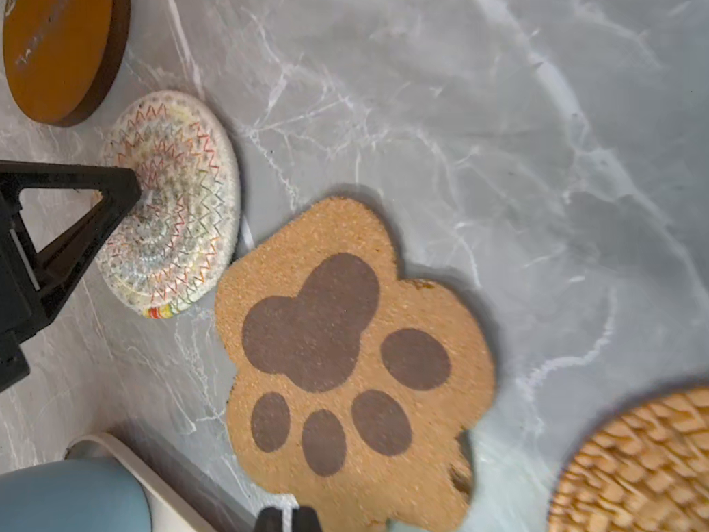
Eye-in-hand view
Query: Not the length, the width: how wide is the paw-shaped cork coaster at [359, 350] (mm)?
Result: 124 millimeters.
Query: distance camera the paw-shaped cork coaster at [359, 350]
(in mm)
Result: 174 millimeters.
